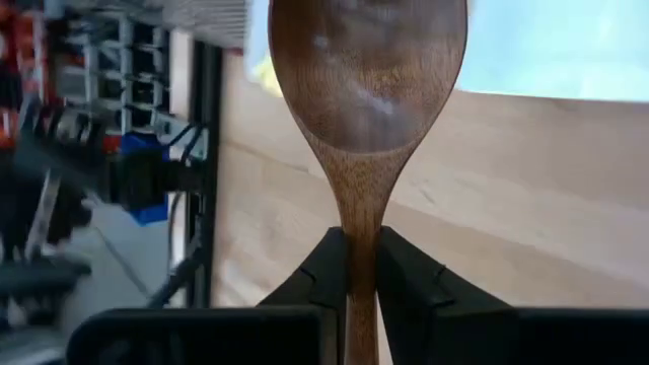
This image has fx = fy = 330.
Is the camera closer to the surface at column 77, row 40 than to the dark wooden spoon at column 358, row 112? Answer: Nope
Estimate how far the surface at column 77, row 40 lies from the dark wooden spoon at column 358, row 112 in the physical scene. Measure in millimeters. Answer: Approximately 1952 mm
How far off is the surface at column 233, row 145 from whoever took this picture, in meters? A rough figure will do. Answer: Approximately 0.50 m
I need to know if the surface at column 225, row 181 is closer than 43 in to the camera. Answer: Yep
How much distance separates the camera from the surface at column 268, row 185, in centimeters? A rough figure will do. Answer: Approximately 46 cm
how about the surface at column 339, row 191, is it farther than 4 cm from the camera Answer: Yep
